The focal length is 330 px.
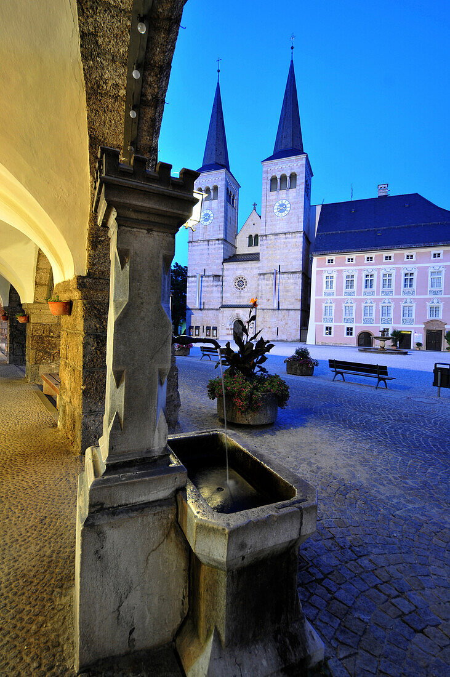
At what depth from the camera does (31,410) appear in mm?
5844

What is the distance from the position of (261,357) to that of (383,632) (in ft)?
14.3

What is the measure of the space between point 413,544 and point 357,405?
4.73 meters

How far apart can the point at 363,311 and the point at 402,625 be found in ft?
108

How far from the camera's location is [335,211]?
3819 cm

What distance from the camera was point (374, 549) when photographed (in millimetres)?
2430

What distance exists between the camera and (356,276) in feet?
106

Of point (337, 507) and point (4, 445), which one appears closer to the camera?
point (337, 507)

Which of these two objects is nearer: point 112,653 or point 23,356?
point 112,653

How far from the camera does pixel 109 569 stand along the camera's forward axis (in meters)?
1.52

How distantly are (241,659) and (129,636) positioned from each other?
55 centimetres

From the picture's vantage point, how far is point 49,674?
150 centimetres

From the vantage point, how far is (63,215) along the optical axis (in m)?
3.92

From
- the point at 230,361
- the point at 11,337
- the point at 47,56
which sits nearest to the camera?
the point at 47,56

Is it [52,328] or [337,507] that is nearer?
[337,507]

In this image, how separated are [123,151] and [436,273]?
109ft

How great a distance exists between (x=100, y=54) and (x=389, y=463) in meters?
5.21

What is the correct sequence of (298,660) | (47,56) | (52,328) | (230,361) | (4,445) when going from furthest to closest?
(52,328)
(230,361)
(4,445)
(47,56)
(298,660)

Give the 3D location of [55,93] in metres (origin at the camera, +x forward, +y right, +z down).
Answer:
(3.13, -1.62, -2.33)

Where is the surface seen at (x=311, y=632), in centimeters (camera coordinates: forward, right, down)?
(166, 43, 148)

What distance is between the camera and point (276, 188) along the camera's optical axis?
36.4 m

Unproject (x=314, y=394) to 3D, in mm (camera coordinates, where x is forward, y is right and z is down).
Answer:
(8062, 2198, 1378)

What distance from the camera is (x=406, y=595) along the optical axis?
203 centimetres
